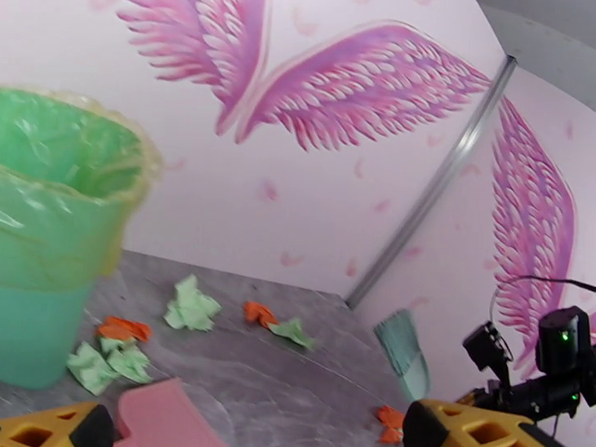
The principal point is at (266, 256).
where's the pink dustpan relative to the fingertips? xyz in meters, axes x right, y down, z forward -> -0.114, 0.171, 0.267
